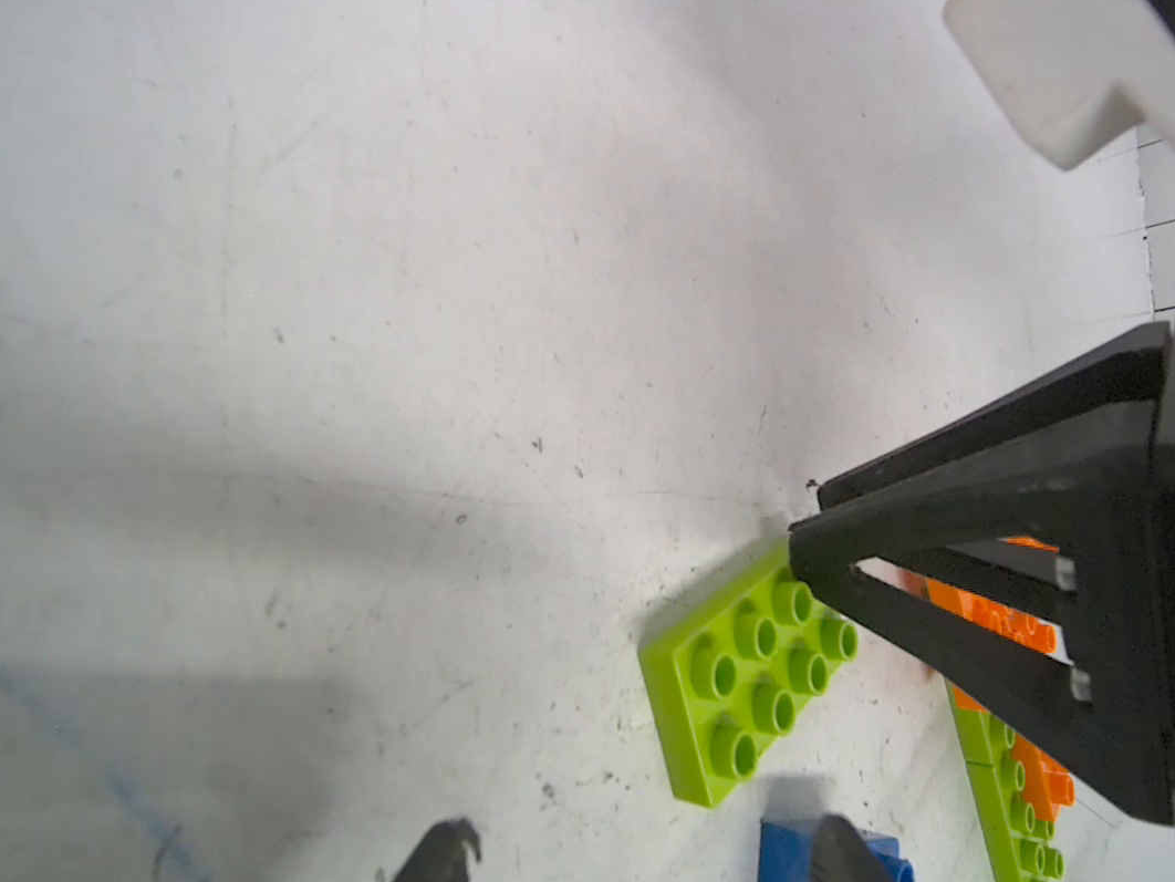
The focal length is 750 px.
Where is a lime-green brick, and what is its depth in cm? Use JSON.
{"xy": [747, 660], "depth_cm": 16.2}
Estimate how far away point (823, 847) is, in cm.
8.8
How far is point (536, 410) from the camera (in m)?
0.137
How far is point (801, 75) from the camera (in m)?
0.229
